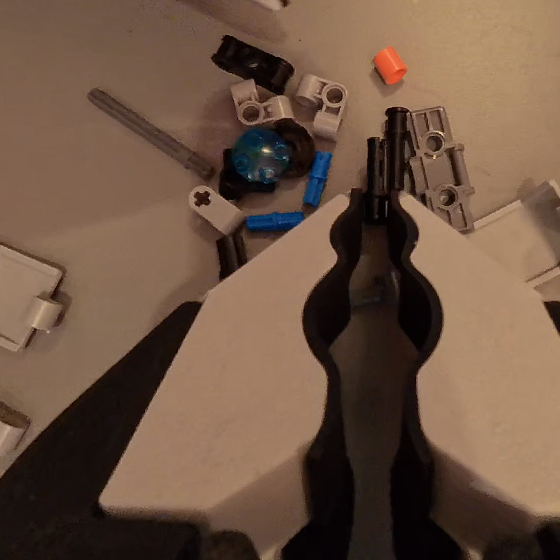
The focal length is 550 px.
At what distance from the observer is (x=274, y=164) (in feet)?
0.514

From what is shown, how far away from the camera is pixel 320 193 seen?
0.158 metres

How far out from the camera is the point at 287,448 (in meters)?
0.072

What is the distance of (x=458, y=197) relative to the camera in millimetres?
147

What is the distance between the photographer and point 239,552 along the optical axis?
0.202 feet

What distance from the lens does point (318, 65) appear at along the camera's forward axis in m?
0.166

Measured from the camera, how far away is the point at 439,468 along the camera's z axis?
68 millimetres

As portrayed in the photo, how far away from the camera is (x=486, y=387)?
7.6 centimetres

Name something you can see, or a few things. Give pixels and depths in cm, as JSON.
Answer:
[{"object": "orange bush", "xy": [389, 65], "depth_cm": 15.5}, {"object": "grey beam", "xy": [441, 164], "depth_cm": 15.3}, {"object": "black pin", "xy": [391, 154], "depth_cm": 15.2}, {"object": "blue dome", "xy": [262, 154], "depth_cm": 15.7}]
